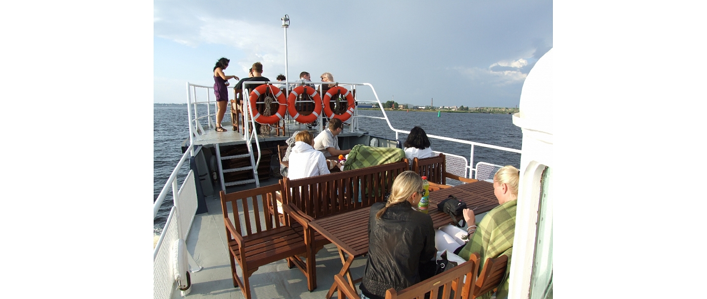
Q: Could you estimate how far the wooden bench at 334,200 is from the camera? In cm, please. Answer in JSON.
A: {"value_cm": 470.1}
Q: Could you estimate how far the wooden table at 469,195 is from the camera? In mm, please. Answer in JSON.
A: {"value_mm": 4520}
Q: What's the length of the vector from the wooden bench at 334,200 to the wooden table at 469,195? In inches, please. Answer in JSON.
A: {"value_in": 58.9}
